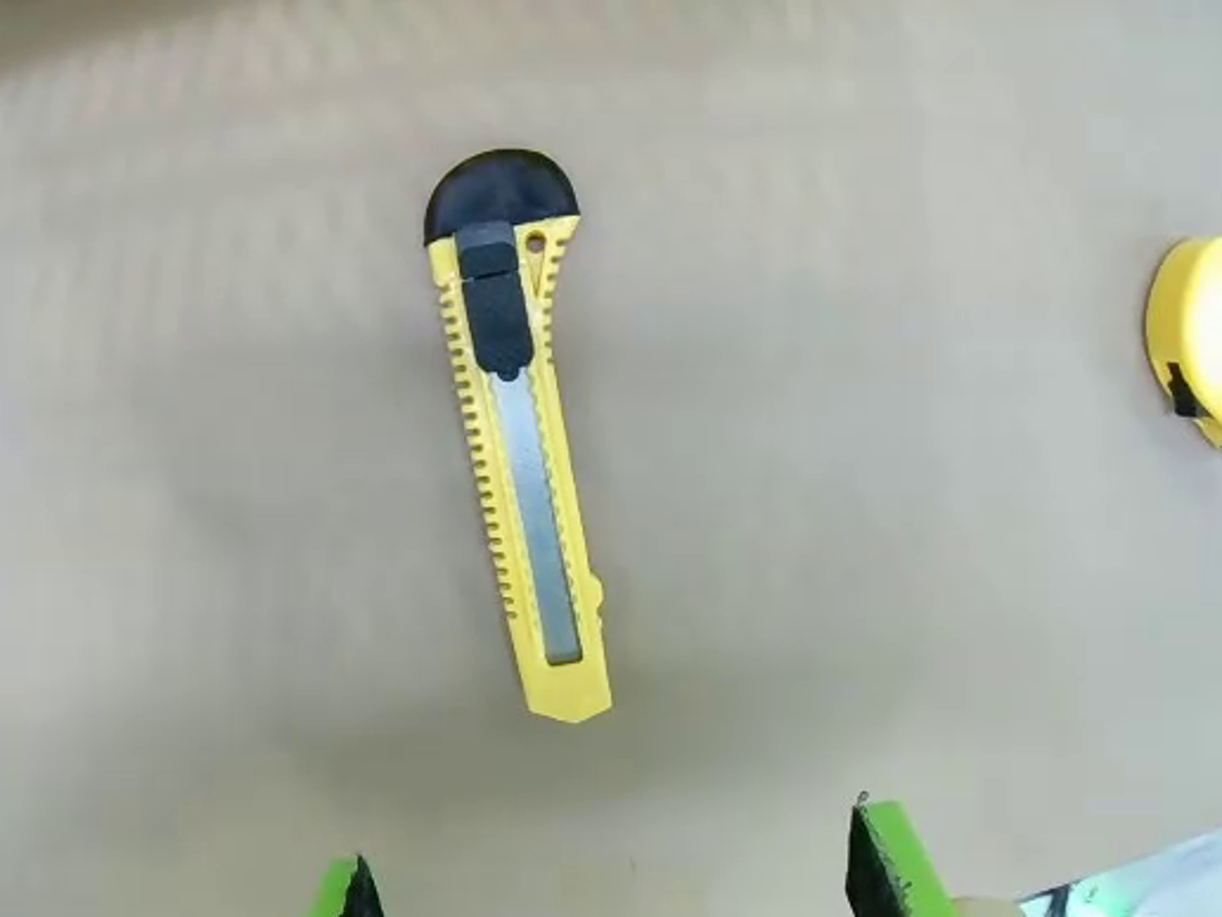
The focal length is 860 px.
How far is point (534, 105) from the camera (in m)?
0.19
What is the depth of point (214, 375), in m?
0.21
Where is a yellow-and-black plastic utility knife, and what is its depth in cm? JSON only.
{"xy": [500, 219], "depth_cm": 19.0}
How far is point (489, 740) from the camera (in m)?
0.23
